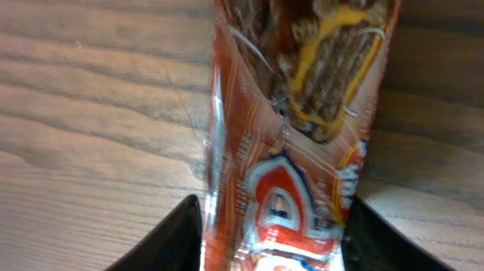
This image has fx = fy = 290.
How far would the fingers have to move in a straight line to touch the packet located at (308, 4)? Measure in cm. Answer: Around 6.8 cm
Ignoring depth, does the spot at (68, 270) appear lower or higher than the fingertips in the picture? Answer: Lower
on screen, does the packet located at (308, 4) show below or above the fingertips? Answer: Above
